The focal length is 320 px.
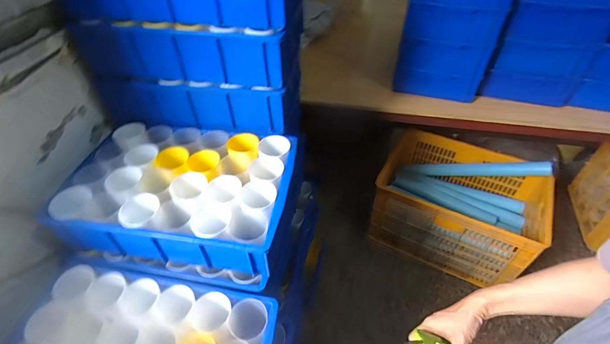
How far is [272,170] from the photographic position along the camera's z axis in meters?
0.638

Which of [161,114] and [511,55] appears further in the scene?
[511,55]

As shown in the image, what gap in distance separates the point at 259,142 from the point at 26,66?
0.413 metres

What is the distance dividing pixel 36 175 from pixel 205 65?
373 millimetres

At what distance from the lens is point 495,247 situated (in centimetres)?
121.4

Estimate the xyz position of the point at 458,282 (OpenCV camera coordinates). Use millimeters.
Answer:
(677, 485, 1402)

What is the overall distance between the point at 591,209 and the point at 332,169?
1.185m

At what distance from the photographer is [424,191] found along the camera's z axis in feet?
4.947

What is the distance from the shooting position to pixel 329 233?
158.1 cm

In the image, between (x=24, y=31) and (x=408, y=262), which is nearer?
(x=24, y=31)

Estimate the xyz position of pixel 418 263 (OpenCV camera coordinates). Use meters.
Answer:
(0.528, 0.425, 1.483)

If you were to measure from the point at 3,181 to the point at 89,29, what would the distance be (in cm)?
29.4

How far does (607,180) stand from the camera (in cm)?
141.8

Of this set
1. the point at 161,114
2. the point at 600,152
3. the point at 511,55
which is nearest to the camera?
the point at 161,114

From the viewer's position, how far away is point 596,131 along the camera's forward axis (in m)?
0.971

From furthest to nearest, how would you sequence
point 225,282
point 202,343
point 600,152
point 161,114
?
point 600,152, point 161,114, point 225,282, point 202,343

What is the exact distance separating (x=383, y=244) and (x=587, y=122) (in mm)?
895

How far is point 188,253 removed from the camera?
1.930 ft

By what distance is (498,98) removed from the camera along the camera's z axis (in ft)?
3.414

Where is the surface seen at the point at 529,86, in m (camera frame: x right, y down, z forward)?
(0.696, -0.265, 0.988)

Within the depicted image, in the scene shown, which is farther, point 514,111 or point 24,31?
point 514,111

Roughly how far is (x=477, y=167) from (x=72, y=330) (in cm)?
150.9

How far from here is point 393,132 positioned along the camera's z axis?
148.7 centimetres
